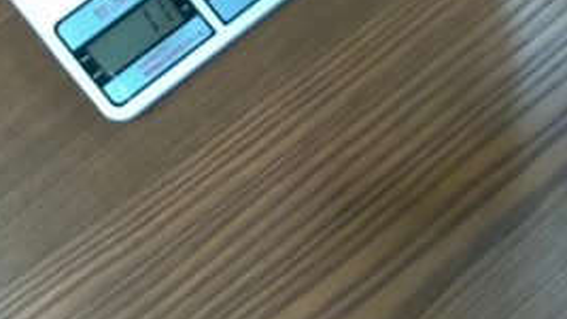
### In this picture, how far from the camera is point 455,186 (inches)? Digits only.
15.2

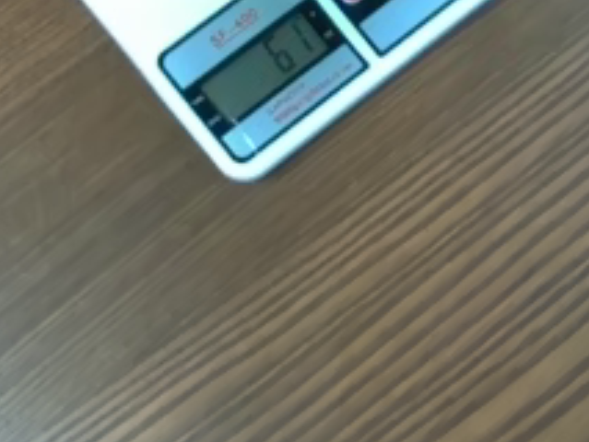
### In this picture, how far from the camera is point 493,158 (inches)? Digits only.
14.8

